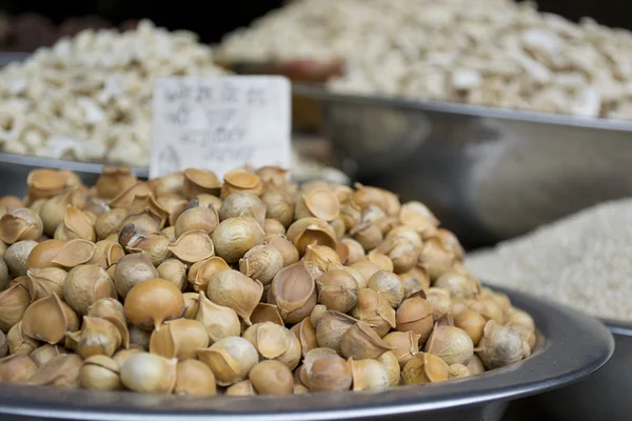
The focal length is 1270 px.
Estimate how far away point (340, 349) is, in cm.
60.4
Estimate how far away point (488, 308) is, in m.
0.680
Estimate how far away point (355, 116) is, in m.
1.108
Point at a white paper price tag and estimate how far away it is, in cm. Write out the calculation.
Location: (220, 123)
Edges: (153, 129), (290, 116)
Span in pixels = √((290 − 153)² + (129 − 116)²) = 138 px
Actual span ≈ 9.3 cm
Depth = focal length × actual span / span in pixels = 1270 × 9.3 / 138 = 85.6 cm
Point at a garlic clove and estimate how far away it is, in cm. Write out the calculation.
Location: (293, 293)
Edges: (293, 264), (294, 322)
Span in pixels = √((294 − 293)² + (322 − 264)²) = 58 px
Actual span ≈ 2.8 cm
Depth = focal length × actual span / span in pixels = 1270 × 2.8 / 58 = 61.3 cm
